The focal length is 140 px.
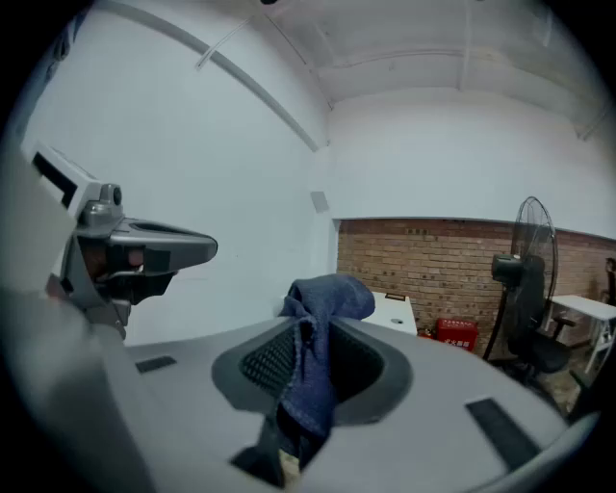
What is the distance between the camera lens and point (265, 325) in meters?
0.088

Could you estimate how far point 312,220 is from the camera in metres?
1.405

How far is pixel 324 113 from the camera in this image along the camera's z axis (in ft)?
4.787

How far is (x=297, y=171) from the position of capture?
1184 mm

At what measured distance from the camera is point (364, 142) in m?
1.290

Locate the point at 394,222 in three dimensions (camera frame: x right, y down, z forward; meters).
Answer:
(0.786, -0.227, 1.283)

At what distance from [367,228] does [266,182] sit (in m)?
1.036

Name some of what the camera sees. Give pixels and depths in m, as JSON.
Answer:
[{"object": "cloth", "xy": [315, 337], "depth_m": 0.097}]

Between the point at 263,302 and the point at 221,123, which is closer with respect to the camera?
the point at 221,123

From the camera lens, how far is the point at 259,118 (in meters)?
0.781

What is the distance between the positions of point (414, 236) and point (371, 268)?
512mm

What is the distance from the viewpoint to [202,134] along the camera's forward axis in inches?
20.05

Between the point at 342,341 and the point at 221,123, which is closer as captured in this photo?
the point at 342,341

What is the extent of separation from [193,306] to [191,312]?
3.0 cm

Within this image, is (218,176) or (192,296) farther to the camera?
(218,176)

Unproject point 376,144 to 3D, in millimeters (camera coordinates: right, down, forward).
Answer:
(650, -1031, 1225)

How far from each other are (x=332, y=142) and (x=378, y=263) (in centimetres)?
144.3

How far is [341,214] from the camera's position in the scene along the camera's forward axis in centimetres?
139.4
